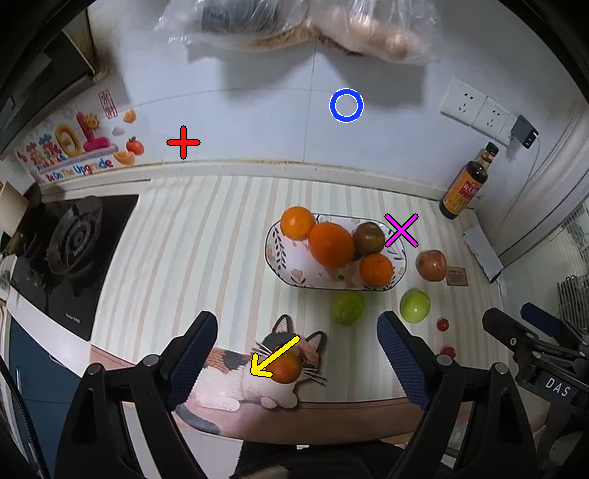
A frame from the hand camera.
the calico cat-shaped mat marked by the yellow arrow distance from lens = 323mm
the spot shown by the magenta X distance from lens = 472mm
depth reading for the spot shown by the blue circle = 352mm
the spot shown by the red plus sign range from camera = 435mm
